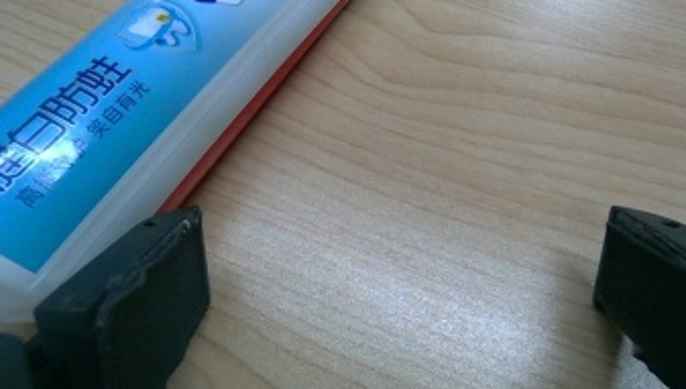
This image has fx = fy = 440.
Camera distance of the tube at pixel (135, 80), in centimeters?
9.2
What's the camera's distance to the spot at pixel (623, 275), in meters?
0.078
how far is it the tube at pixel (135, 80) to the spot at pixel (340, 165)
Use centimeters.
5.2
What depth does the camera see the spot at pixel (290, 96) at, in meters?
0.131
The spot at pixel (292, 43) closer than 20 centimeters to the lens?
Yes.
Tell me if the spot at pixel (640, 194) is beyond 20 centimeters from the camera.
No.
